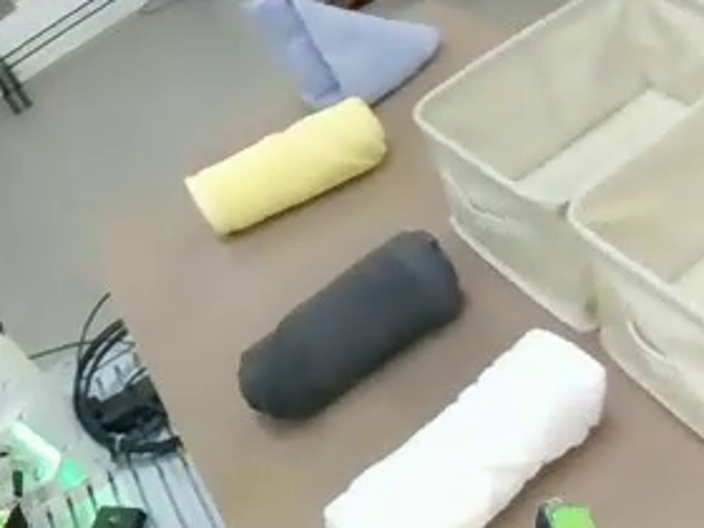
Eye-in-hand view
**Question:** In a y-up frame laid over the photo, is the y component of the offset vector from the white roll at (406,519) toward the yellow roll at (333,147) negative or positive?
**Answer:** Positive.

**Question:** Which of the yellow roll at (333,147) or the dark grey roll at (396,297) leaves more empty space between itself and the top of the image?
**Answer:** The dark grey roll.

**Question:** Suppose the yellow roll at (333,147) and the white roll at (406,519) traded spots. Would the yellow roll at (333,147) then be nearer the camera than the white roll at (406,519)?
**Answer:** Yes.

